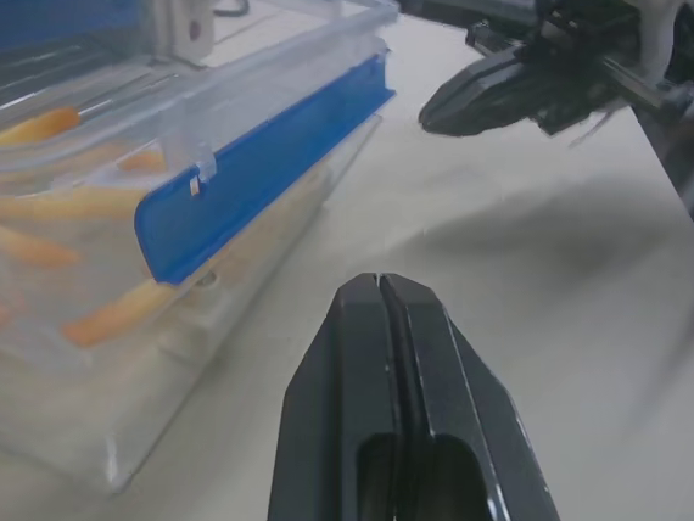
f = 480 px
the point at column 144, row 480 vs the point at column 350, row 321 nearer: The point at column 350, row 321.
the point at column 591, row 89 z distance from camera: 23.4 cm.
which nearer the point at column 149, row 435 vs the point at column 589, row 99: The point at column 149, row 435.
